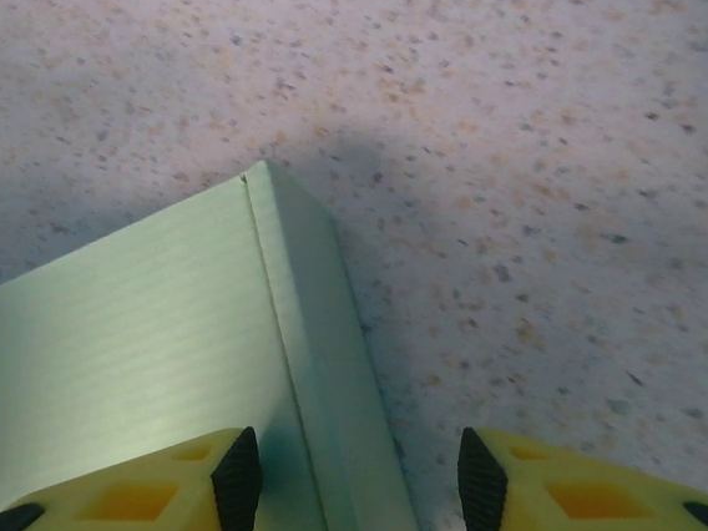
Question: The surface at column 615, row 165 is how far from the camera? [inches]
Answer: 4.8 inches

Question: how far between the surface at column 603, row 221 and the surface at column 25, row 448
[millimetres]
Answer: 150 millimetres

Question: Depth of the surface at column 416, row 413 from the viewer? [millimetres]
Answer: 125 millimetres

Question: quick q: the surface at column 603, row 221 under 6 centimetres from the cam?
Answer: No

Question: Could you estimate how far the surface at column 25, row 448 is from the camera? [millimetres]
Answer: 115 millimetres

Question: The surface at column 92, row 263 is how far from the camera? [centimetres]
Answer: 11.8 centimetres

